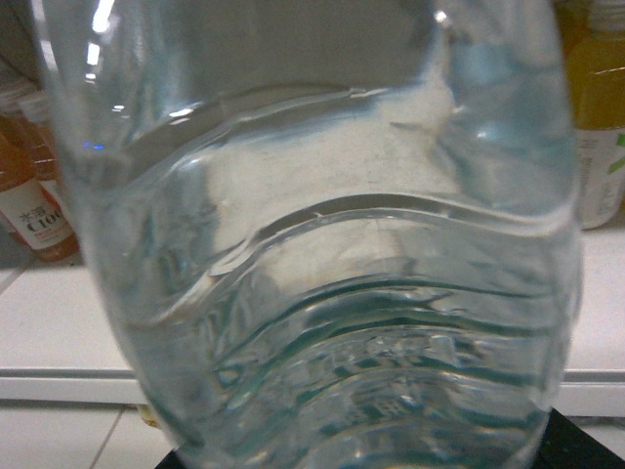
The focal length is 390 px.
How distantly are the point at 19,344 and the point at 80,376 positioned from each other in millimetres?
93

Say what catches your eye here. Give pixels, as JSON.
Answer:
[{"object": "water bottle", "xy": [312, 245]}]

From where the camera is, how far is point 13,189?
0.414 metres

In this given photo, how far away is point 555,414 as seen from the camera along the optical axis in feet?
0.226

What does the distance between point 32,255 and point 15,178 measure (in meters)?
0.122

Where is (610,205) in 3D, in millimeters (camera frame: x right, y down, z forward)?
(237, -30, 314)

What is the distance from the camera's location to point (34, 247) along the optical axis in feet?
1.471

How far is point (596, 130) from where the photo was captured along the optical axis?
260 mm

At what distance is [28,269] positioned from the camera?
475 millimetres

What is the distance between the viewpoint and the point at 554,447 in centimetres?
6.0

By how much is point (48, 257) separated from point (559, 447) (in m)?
0.548

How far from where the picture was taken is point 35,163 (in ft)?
1.333

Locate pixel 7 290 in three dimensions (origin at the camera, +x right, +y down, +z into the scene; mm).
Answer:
(-366, 56, 447)

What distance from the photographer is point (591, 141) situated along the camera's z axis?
0.860 ft
